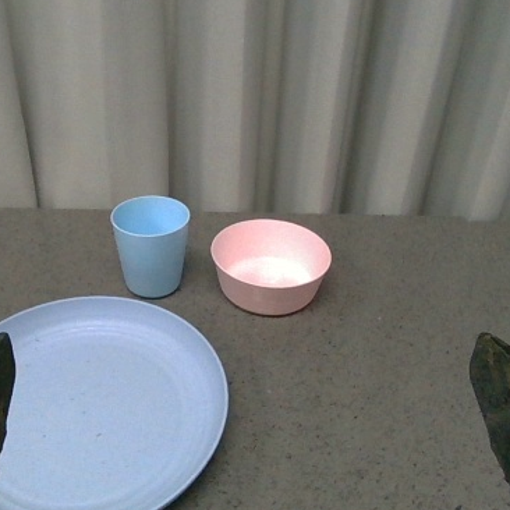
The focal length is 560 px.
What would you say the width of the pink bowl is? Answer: I'd put it at 114 mm.
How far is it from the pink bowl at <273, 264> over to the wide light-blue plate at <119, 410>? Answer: 249 mm
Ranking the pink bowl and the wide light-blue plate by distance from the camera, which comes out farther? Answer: I think the pink bowl.
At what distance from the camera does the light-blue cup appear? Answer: Roughly 578 mm.
